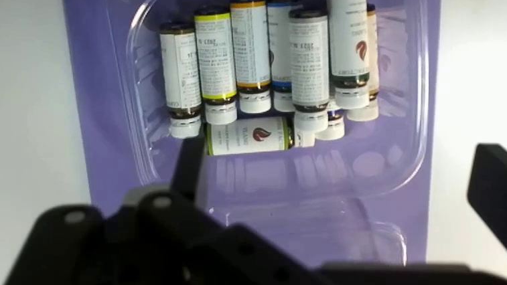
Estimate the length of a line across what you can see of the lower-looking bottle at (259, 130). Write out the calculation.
Physical size ~ 2.4 cm
Endpoints: (258, 117), (261, 152)
Size in pixels = sqrt((261 - 258)**2 + (152 - 117)**2) = 35 px
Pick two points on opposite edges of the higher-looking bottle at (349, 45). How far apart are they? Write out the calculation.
Physical size ~ 2.4 cm
Endpoints: (329, 46), (367, 45)
Size in pixels = sqrt((367 - 329)**2 + (46 - 45)**2) = 38 px
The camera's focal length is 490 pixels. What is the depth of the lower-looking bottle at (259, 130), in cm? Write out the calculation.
Depth = focal length * physical size / size in pixels = 490 * 2.4 / 35 = 33.6 cm
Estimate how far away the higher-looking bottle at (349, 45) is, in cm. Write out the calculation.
Depth = focal length * physical size / size in pixels = 490 * 2.4 / 38 = 30.9 cm
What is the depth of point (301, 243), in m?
0.385
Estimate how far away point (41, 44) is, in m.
0.344
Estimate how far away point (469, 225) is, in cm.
38.8
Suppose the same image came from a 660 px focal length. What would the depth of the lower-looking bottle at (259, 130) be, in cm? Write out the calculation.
Depth = focal length * physical size / size in pixels = 660 * 2.4 / 35 = 45.3 cm
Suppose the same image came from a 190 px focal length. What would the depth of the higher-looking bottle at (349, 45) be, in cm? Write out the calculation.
Depth = focal length * physical size / size in pixels = 190 * 2.4 / 38 = 12.0 cm
